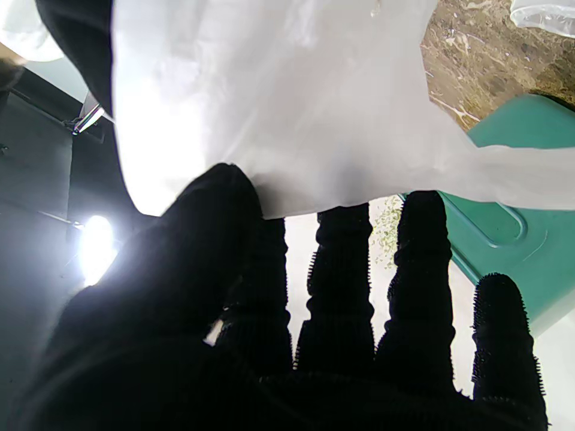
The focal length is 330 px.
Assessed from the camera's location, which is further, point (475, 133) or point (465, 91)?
point (465, 91)

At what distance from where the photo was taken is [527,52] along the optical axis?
0.239 meters

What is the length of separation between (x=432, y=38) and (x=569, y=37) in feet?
0.601

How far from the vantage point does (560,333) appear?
1.521 feet

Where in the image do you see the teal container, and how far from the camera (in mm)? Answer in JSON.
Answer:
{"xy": [553, 252], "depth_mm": 204}

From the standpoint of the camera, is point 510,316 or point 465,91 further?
point 465,91

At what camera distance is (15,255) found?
7.374ft

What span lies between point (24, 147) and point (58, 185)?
0.407 m

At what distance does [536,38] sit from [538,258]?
0.521 ft

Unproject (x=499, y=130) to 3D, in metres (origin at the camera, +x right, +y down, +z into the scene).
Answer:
(0.177, -0.071, 0.258)

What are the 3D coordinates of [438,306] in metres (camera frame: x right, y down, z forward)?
(0.051, 0.030, 0.104)

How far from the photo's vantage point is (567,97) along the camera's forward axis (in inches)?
9.25

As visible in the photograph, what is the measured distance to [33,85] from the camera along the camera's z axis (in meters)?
3.049

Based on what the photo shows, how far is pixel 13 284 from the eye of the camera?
84.82 inches

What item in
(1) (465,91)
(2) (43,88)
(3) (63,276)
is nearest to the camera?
(1) (465,91)

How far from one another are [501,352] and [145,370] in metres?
0.111

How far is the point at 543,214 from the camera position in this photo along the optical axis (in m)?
0.211

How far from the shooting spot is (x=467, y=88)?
0.373 m
